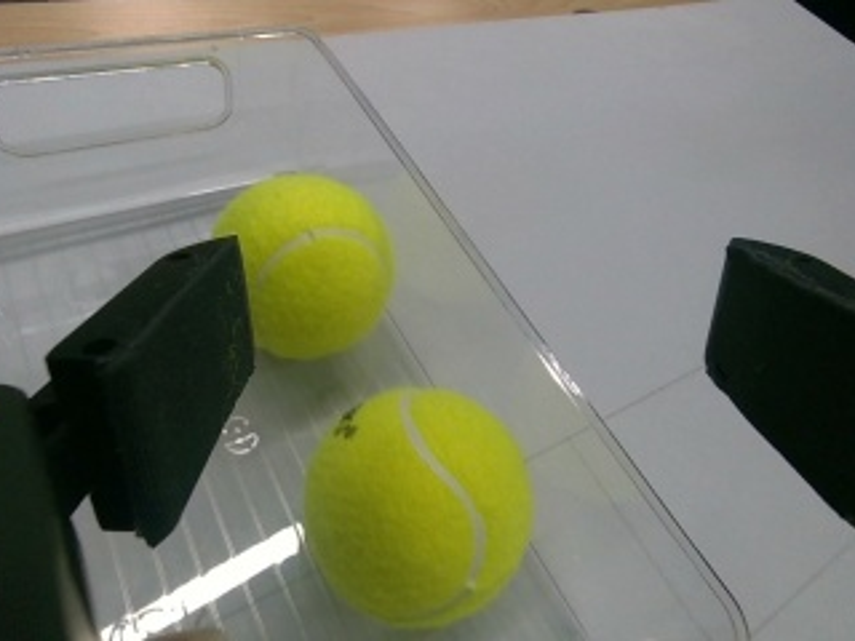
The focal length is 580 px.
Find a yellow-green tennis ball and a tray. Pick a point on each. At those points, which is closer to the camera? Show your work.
Yellow-green tennis ball: at (418, 482), depth ≈ 14.6 cm
Tray: at (204, 113), depth ≈ 30.7 cm
Depths: 14.6 < 30.7
Answer: yellow-green tennis ball
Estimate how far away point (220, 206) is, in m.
0.27
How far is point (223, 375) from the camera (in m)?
0.09
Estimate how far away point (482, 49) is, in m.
0.41
